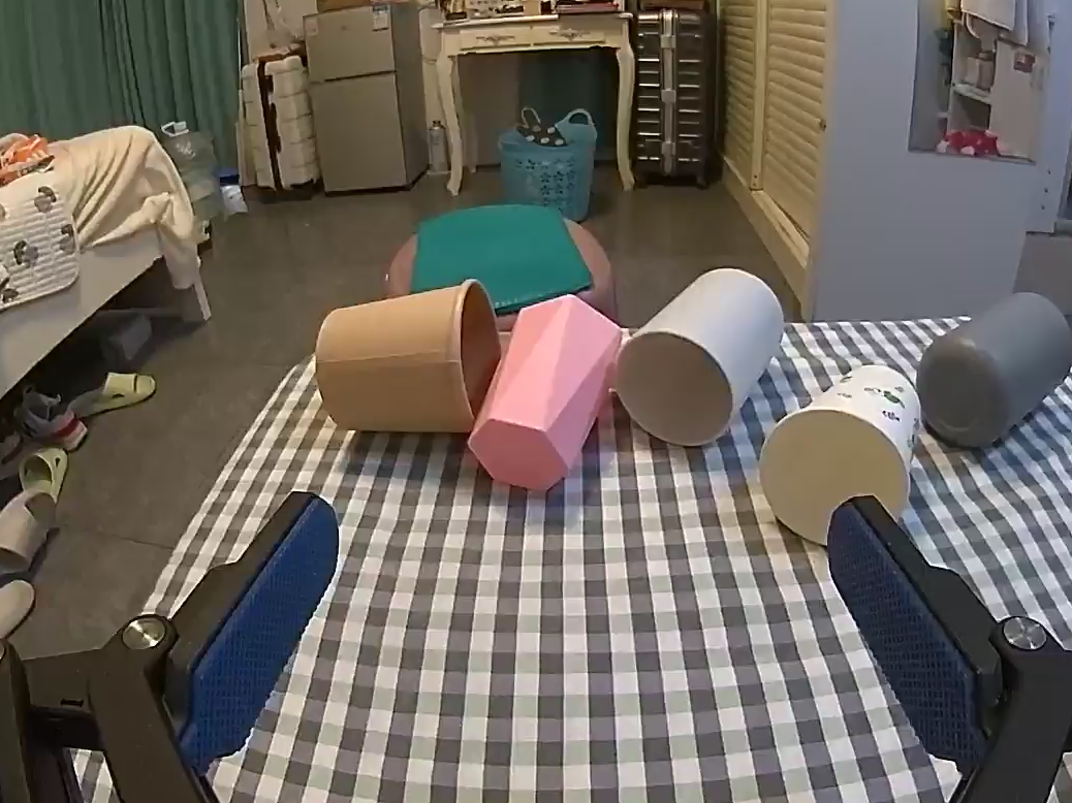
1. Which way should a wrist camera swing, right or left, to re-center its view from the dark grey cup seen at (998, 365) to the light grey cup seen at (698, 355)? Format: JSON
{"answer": "left"}
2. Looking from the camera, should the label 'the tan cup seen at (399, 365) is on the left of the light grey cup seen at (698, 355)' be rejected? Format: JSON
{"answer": "no"}
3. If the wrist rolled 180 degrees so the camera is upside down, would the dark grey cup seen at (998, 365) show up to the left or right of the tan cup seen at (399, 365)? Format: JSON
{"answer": "left"}
